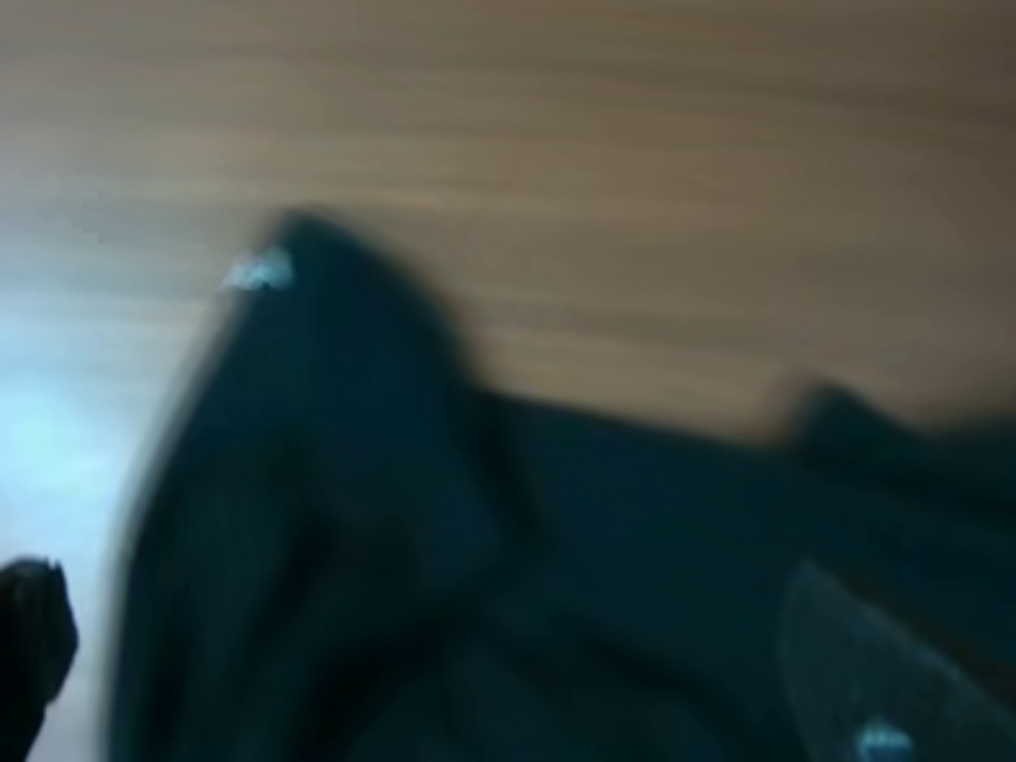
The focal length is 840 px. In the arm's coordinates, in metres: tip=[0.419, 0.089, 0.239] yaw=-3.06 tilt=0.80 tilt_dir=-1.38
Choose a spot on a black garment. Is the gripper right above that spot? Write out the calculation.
Black garment: at (465, 573)
Spot straight below the gripper: (499, 612)
Error right in the picture ≈ -0.013 m
Error up in the picture ≈ 0.015 m
Picture right, in the arm's axes = (cos(yaw), sin(yaw)) = (cos(-3.06), sin(-3.06)) = (-0.997, -0.082)
Picture up, in the arm's axes = (-sin(yaw), cos(yaw)) = (0.082, -0.997)
Move = error right × picture right + error up × picture up = -0.013 × (-0.997, -0.082) + 0.015 × (0.082, -0.997) = (0.014, -0.014) m
Target = tip + move = (0.419, 0.089) + (0.014, -0.014) = (0.433, 0.075) m
Distance to move = √(0.014² + (-0.014)²) = 0.01980 m
Lined up (within 0.02 m)? 0.01980 < 0.02, so yes
